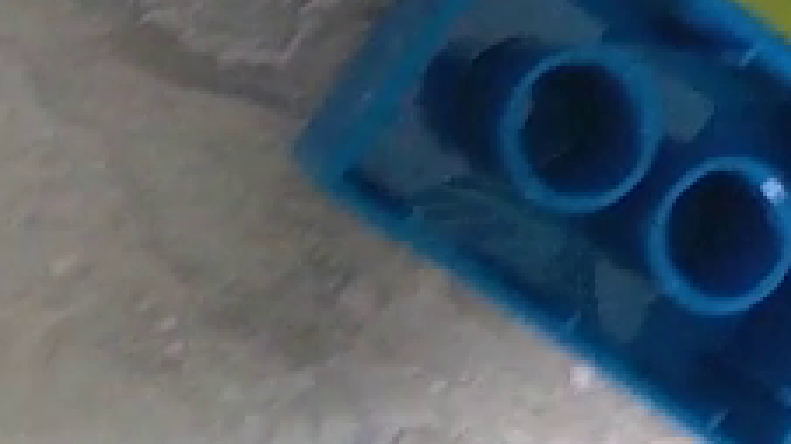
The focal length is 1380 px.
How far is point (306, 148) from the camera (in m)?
0.120
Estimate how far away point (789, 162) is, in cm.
12.2
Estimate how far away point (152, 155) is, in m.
0.125
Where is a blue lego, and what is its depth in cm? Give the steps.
Pixel: (565, 120)
Edge pixels: (529, 318), (736, 7)
Size in pixels = √((736 - 529)² + (318 - 7)²) = 374 px
Actual size ≈ 3.1 cm
Distance from the camera = focal length × actual size / size in pixels = 1380 × 3.1 / 374 = 11.4 cm
